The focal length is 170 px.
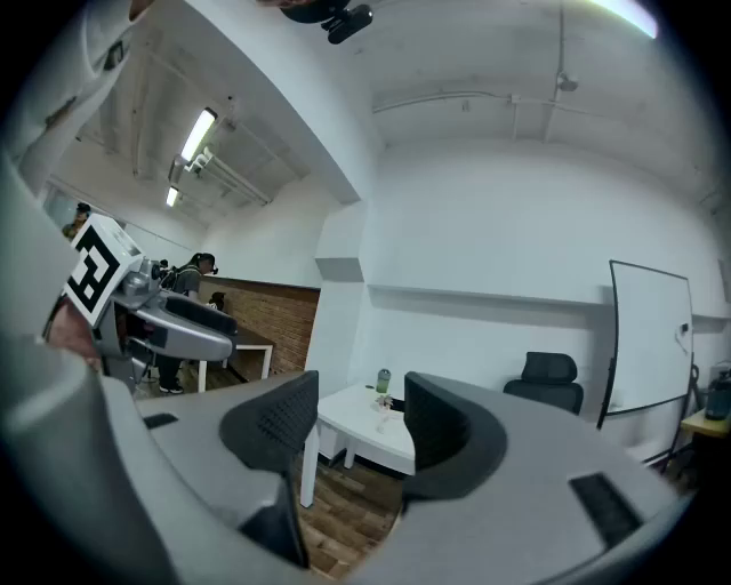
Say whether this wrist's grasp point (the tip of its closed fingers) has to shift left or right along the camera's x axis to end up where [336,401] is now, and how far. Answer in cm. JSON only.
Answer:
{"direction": "left", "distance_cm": 13.9}

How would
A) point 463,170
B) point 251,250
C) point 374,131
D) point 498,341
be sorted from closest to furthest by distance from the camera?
point 498,341 < point 463,170 < point 374,131 < point 251,250

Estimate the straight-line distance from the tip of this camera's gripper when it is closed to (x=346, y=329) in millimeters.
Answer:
1135

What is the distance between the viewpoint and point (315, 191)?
6.443ft

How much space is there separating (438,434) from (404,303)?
121.7cm

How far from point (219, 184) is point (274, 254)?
2.455 m

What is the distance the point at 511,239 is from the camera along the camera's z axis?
2.944 ft

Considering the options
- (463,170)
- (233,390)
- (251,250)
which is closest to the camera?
(233,390)

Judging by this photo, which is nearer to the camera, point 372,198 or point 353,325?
point 353,325

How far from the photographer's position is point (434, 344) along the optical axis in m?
1.097

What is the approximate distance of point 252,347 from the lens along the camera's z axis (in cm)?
153.2

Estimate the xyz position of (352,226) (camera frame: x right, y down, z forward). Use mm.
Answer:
(-94, -456, 1235)

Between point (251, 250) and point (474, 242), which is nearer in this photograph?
point (474, 242)

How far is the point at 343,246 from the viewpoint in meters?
1.221

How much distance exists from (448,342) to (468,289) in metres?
0.376

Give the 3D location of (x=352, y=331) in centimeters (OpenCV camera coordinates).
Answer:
(-8.9, 30.5, 118.4)

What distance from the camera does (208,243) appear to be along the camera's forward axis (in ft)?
12.200

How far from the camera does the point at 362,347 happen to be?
4.125 ft

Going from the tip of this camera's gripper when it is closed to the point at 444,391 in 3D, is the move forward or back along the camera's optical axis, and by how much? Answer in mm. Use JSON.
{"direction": "back", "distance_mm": 29}

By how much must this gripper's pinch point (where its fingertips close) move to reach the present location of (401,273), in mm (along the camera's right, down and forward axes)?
(257, -154, 1059)

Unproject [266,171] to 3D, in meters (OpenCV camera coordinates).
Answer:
(-1.539, -1.824, 2.188)

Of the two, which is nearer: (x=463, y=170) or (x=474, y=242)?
(x=474, y=242)

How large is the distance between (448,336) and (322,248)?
43.94 inches

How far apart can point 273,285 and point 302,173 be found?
1.663 m

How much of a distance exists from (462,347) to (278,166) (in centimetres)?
309.8

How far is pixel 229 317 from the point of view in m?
0.192

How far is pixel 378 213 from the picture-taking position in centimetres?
138.2
